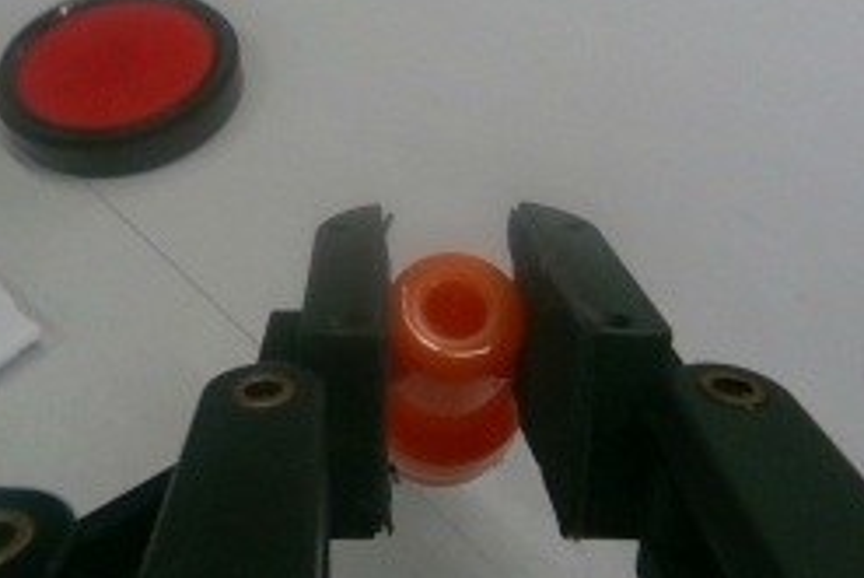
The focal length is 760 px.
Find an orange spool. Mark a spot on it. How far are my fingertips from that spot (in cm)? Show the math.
Where the fingertips would meet: pixel (443, 271), depth ~ 11.2 cm
Orange spool: pixel (452, 299), depth ~ 9.1 cm
Ahead = object depth - fingertip depth = 9.1 - 11.2 = -2.1 cm
Right of the fingertips ~ -0.1 cm
Down from the fingertips ~ 0.2 cm
Distance = sqrt(ahead**2 + right**2 + down**2) = sqrt((-2.1)**2 + (-0.1)**2 + 0.2**2) = 2.1 cm
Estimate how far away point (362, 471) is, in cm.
7.6
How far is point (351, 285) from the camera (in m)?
0.08
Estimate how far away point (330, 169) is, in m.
0.20
